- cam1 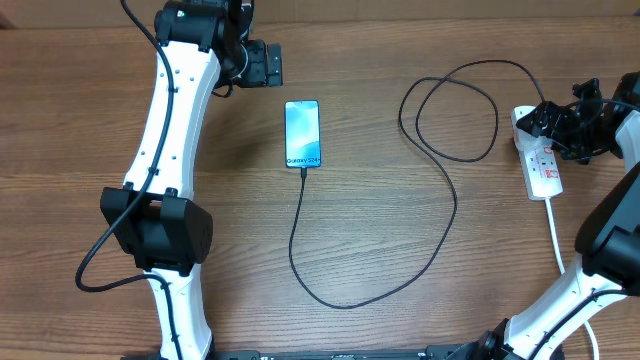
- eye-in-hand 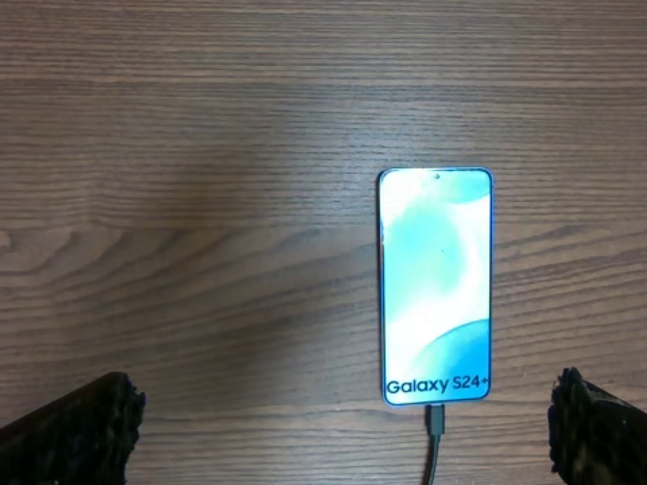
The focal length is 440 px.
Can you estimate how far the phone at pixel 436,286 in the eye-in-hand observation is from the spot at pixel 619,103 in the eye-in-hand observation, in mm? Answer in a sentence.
The Euclidean distance from the spot at pixel 619,103 in the eye-in-hand observation to the phone at pixel 436,286 in the eye-in-hand observation measures 183 millimeters.
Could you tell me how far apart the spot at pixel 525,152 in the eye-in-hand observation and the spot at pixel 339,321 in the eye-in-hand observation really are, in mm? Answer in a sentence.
The straight-line distance between the spot at pixel 525,152 in the eye-in-hand observation and the spot at pixel 339,321 in the eye-in-hand observation is 171 millimeters.
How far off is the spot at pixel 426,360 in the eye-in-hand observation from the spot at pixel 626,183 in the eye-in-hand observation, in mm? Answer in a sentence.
The estimated distance from the spot at pixel 426,360 in the eye-in-hand observation to the spot at pixel 626,183 in the eye-in-hand observation is 190 millimeters.
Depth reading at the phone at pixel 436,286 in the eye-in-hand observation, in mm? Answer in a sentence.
The distance between the lens and the phone at pixel 436,286 in the eye-in-hand observation is 286 millimeters.
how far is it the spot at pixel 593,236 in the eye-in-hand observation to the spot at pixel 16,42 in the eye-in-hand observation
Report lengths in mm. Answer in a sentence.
The distance separating the spot at pixel 593,236 in the eye-in-hand observation and the spot at pixel 16,42 in the eye-in-hand observation is roughly 391 millimeters.
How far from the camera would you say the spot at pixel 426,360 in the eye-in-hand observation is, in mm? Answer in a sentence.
The spot at pixel 426,360 in the eye-in-hand observation appears at a camera distance of 290 millimeters.
